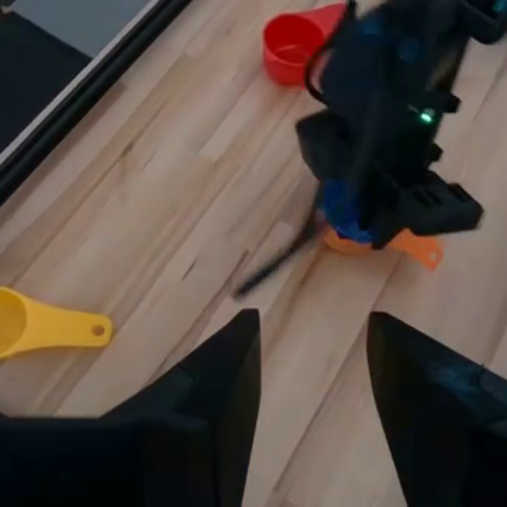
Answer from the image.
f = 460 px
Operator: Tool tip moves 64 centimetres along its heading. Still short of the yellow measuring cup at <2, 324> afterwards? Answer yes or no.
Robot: no
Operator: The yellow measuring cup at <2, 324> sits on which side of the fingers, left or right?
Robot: That's left.
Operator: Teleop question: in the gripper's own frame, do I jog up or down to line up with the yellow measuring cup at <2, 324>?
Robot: It's down in the gripper's frame.
